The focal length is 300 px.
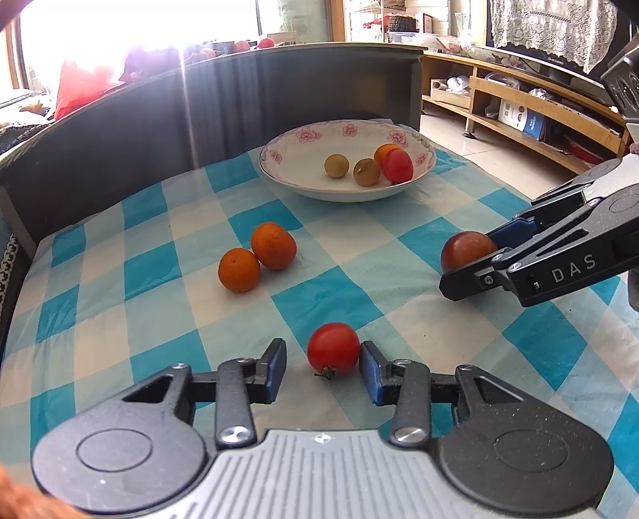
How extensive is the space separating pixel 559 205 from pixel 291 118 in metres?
0.320

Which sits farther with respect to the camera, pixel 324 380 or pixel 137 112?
pixel 137 112

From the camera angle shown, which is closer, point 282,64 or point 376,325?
point 376,325

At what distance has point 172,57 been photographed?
269 mm

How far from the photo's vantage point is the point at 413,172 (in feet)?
0.849

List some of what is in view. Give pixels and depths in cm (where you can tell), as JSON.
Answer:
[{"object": "white flowered bowl", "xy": [288, 180]}, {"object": "small red tomato", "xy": [334, 348], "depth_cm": 13.9}]

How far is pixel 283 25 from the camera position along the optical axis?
6.280 ft

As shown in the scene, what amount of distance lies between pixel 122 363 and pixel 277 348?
124 millimetres

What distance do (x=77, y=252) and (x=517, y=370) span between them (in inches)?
16.30

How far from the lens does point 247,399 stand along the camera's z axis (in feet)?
0.258

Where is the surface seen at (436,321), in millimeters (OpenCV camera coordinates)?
(73, 28, 176)

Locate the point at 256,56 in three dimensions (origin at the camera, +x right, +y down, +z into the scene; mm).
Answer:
(-73, -249, 263)

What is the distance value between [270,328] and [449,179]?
0.245 metres

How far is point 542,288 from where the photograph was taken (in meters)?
0.104

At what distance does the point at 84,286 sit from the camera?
0.708 ft

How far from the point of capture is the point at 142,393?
0.070 meters

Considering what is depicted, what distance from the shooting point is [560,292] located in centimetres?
9.8

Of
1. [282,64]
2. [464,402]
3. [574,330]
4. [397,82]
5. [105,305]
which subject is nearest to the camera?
[464,402]
